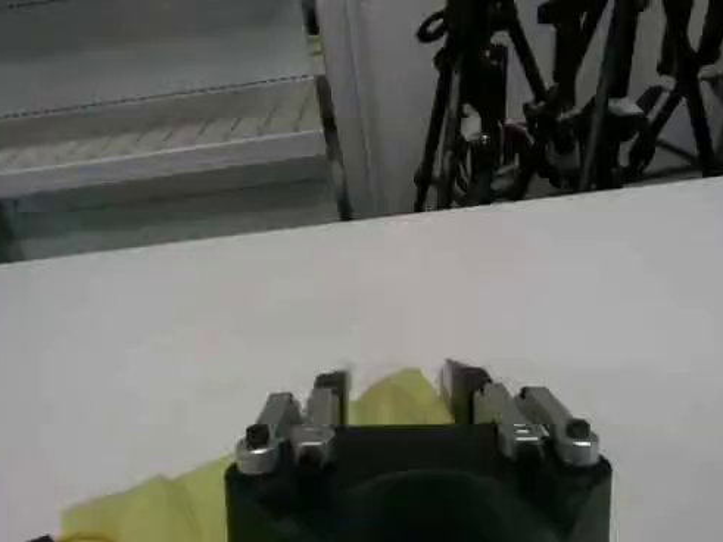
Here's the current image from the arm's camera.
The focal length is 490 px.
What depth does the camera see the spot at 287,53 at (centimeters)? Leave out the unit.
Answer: 102.6
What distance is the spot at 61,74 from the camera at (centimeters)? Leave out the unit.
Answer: 106.3
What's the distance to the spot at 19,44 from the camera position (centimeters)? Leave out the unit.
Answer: 108.1
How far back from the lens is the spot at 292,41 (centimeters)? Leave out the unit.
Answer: 104.4
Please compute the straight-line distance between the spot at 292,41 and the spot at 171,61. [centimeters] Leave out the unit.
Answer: 25.8
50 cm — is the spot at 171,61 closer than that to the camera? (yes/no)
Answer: no
